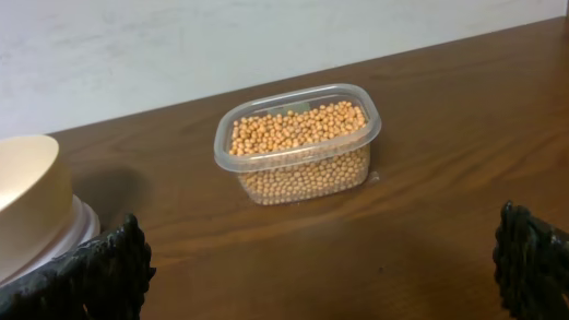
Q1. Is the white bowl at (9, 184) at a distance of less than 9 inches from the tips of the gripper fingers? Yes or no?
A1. No

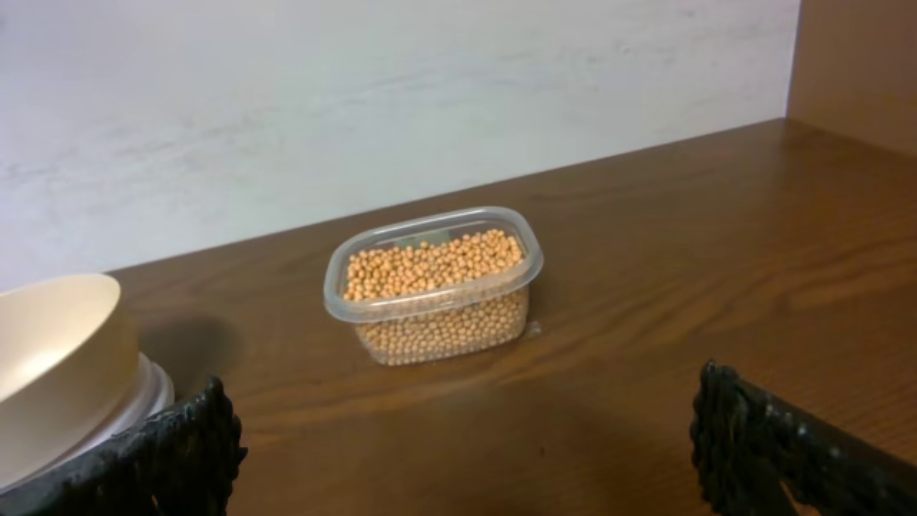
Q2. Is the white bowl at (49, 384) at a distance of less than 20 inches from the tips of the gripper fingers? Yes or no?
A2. Yes

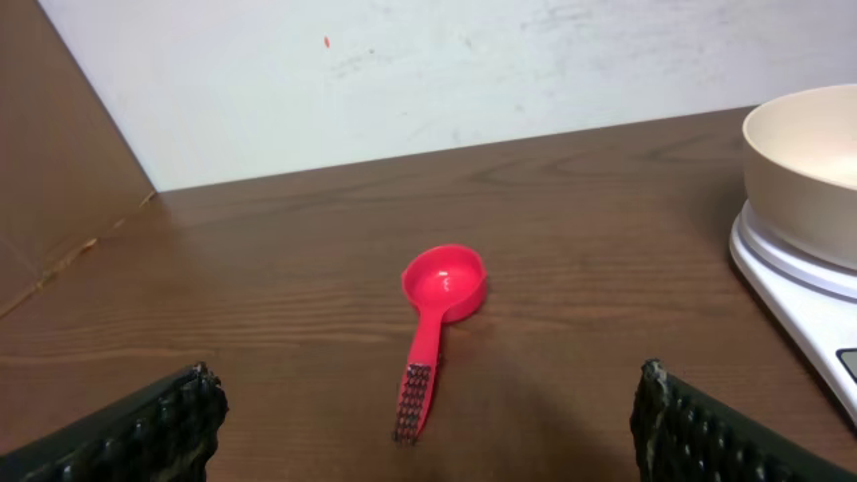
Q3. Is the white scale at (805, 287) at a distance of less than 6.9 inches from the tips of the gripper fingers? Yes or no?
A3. No

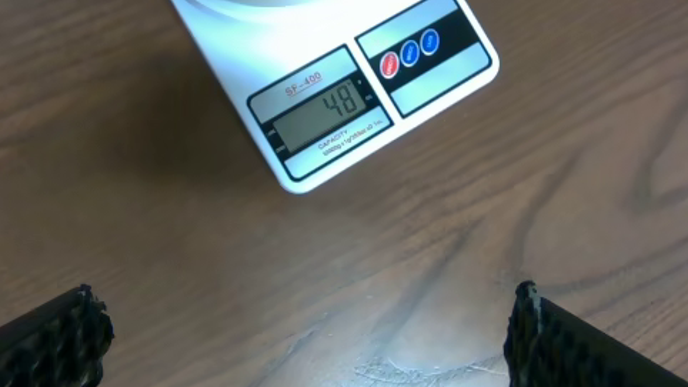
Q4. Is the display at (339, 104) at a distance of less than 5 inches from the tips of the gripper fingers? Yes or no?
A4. No

